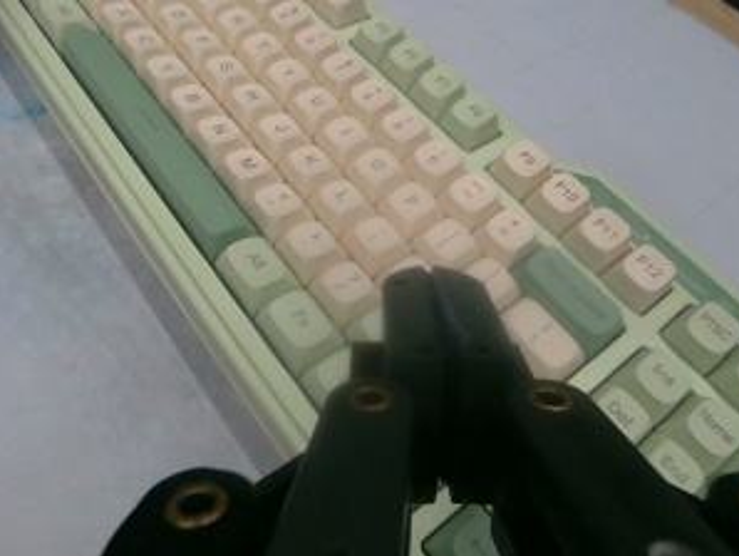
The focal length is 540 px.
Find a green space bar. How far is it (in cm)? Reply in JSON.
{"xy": [207, 212], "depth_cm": 17.0}
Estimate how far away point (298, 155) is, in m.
0.19
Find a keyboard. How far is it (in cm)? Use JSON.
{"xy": [306, 162], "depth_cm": 18.6}
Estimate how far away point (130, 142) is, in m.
0.19
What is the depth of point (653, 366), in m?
0.16
